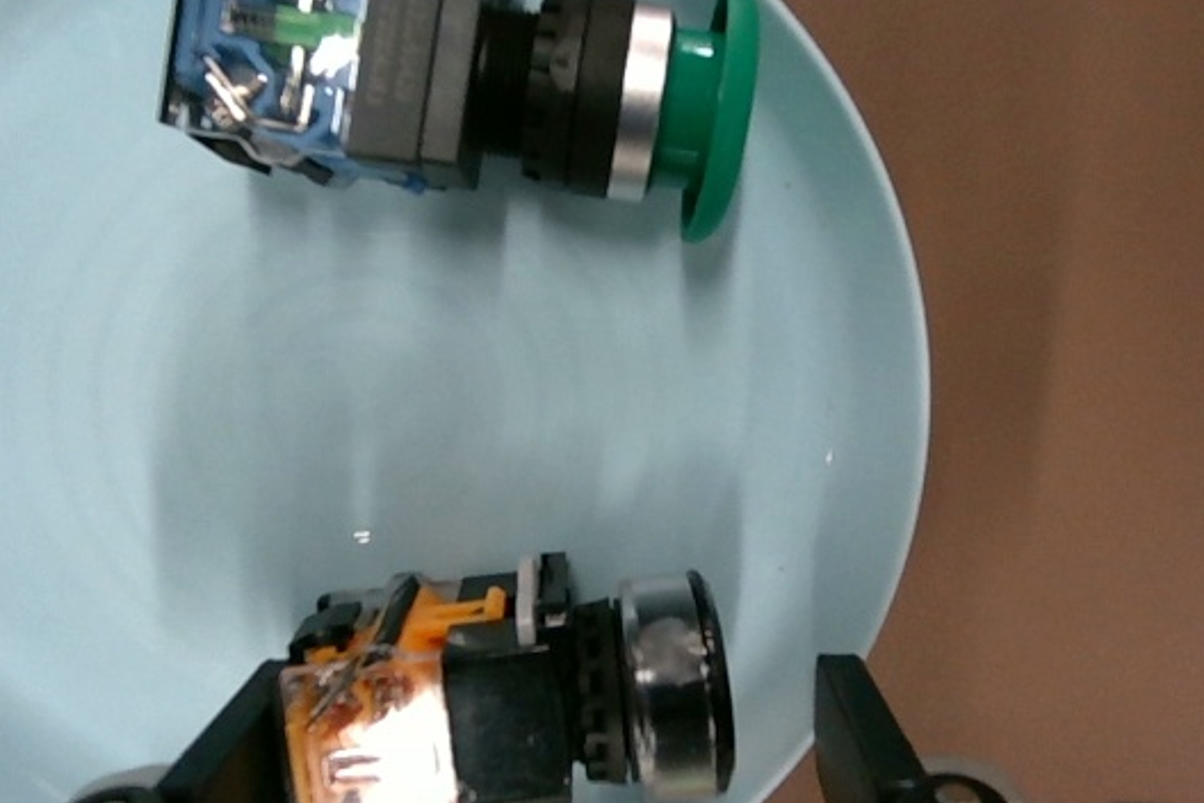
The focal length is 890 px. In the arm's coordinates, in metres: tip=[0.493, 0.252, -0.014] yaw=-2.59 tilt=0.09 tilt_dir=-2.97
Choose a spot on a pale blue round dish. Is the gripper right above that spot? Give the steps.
Pale blue round dish: at (46, 448)
Where the gripper would land: (565, 676)
Error right in the picture ≈ -0.084 m
Error up in the picture ≈ 0.048 m
Picture right, in the arm's axes = (cos(yaw), sin(yaw)) = (cos(-2.59), sin(-2.59)) = (-0.852, -0.524)
Picture up, in the arm's axes = (-sin(yaw), cos(yaw)) = (0.524, -0.852)
Move = error right · picture right + error up · picture up = -0.084 · (-0.852, -0.524) + 0.048 · (0.524, -0.852) = (0.097, 0.003) m
Goal = tip + move = (0.493, 0.252) + (0.097, 0.003) = (0.590, 0.255) m
Distance to move = √(0.097² + 0.003²) = 0.097 m
Lined up (within 0.02 m)? 0.097 ≥ 0.02, so no
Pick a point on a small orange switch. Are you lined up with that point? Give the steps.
Small orange switch: at (502, 708)
Where the gripper would land: (565, 676)
Error right in the picture ≈ -0.009 m
Error up in the picture ≈ 0.012 m, after correcting for the viewing angle (in raw pixels, the point is below the landing spot)
Picture right, in the arm's axes = (cos(yaw), sin(yaw)) = (cos(-2.59), sin(-2.59)) = (-0.852, -0.524)
Picture up, in the arm's axes = (-sin(yaw), cos(yaw)) = (0.524, -0.852)
Move = error right · picture right + error up · picture up = -0.009 · (-0.852, -0.524) + 0.012 · (0.524, -0.852) = (0.014, -0.006) m
Goal = tip + move = (0.493, 0.252) + (0.014, -0.006) = (0.507, 0.246) m
Distance to move = √(0.014² + (-0.006)²) = 0.015 m
Lined up (within 0.02 m)? 0.015 < 0.02, so yes
